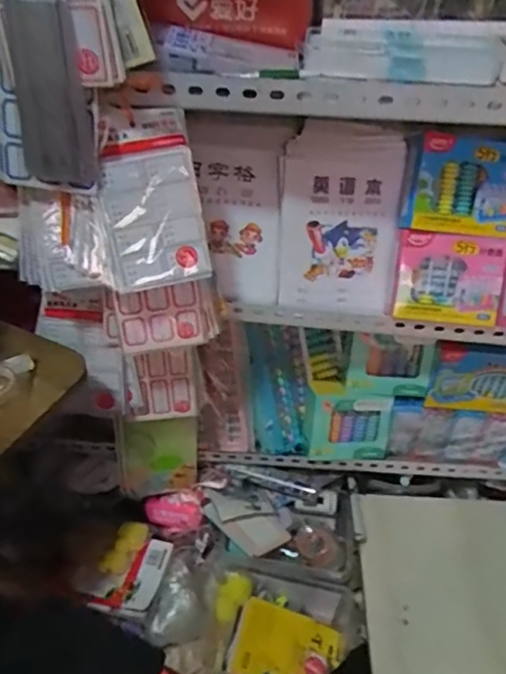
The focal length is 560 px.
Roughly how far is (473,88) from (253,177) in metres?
0.27

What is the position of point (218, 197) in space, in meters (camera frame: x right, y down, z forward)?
(-0.043, -0.172, 0.698)

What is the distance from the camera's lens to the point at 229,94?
535 mm

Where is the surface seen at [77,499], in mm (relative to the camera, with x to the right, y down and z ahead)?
(-284, 263, 913)

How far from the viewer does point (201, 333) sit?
64.7 cm

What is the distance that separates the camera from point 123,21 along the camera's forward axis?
473 millimetres

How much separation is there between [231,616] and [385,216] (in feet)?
1.88

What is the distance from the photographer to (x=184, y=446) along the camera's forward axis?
0.81 m

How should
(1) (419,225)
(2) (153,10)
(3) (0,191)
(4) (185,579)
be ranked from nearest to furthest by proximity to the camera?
(2) (153,10) → (3) (0,191) → (1) (419,225) → (4) (185,579)

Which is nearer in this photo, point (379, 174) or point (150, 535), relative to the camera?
point (379, 174)

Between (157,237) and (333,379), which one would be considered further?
(333,379)

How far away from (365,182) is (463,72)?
0.18 meters

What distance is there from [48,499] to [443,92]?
794 millimetres

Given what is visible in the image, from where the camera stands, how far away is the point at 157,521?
89.0cm

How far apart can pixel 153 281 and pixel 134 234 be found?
50 mm

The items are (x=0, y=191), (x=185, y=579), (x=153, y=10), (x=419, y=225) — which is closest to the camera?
(x=153, y=10)

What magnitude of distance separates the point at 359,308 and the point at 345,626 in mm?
481

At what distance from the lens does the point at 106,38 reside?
0.48 m

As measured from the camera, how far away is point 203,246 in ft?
1.86

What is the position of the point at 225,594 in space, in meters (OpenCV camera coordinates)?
(-0.038, 0.362, 0.784)

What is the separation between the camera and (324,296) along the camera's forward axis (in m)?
0.72

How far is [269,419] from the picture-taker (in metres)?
0.90

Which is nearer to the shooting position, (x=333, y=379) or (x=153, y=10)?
(x=153, y=10)
